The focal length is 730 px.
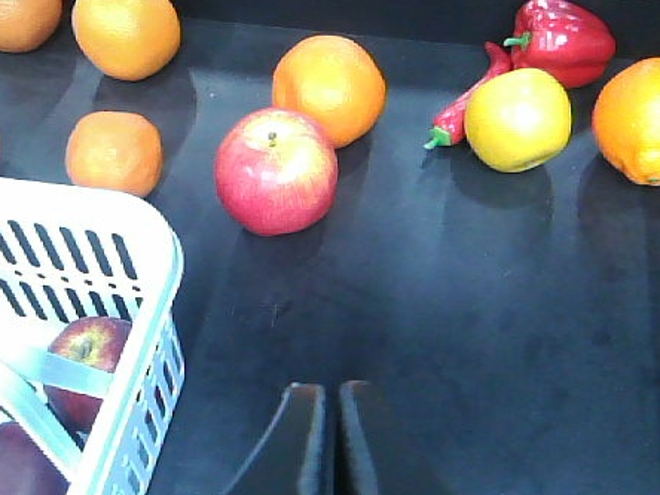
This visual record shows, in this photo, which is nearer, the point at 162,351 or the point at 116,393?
the point at 116,393

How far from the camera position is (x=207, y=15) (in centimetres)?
76.8

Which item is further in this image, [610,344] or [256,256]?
[256,256]

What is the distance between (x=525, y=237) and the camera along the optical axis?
58.9cm

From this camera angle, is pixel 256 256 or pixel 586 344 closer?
pixel 586 344

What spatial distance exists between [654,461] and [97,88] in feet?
1.877

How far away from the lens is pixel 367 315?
1.805ft

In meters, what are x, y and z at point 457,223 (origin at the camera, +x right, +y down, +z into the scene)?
(0.104, -0.019, 0.600)

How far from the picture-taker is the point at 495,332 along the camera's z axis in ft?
1.760

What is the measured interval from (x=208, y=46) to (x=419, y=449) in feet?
1.528

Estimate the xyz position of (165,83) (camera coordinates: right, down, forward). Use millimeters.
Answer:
(-158, -158, 717)

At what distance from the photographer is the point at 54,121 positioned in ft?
2.256

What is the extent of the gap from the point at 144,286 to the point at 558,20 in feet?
1.409

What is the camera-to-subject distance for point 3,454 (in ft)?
1.362

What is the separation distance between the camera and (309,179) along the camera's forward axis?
1.787ft

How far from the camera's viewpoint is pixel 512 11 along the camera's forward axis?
0.695 metres

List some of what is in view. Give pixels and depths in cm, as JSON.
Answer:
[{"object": "basket", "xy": [20, 207], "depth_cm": 43.8}]

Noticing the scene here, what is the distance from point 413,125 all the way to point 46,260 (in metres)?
0.347
